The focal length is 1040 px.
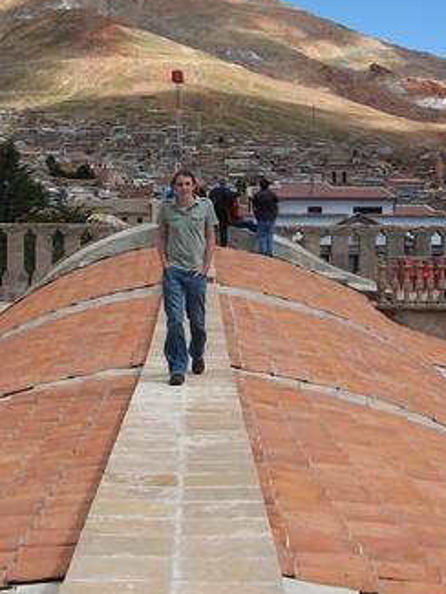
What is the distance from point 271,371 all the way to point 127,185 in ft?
185

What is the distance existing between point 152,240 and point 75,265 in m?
0.89

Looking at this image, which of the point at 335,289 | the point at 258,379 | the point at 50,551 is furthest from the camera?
the point at 335,289

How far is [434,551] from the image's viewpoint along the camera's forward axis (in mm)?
3927

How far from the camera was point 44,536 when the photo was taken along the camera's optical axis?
12.0ft

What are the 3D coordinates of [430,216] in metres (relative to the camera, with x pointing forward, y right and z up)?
(32.80, 6.48, 2.52)

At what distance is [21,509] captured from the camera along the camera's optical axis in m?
3.98

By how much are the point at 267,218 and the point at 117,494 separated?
8820 millimetres

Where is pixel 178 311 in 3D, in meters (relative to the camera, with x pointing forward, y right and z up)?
(6.11, -0.26, -0.08)

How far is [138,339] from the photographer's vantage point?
22.8 feet

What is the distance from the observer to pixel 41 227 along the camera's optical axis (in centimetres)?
1812

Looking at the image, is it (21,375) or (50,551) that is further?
(21,375)

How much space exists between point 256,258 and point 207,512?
25.0 feet

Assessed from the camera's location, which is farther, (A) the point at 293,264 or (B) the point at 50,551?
(A) the point at 293,264

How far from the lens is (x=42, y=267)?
17.9 meters

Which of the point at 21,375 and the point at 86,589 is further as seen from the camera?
the point at 21,375

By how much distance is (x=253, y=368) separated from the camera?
20.8ft

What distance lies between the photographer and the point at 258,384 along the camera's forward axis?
19.7 feet

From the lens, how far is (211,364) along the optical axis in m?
6.11

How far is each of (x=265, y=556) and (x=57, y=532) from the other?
850mm

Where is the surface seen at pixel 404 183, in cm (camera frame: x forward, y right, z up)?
(6928, 1205, 752)

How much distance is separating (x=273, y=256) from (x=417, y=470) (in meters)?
7.29

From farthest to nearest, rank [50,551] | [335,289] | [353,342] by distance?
[335,289] → [353,342] → [50,551]
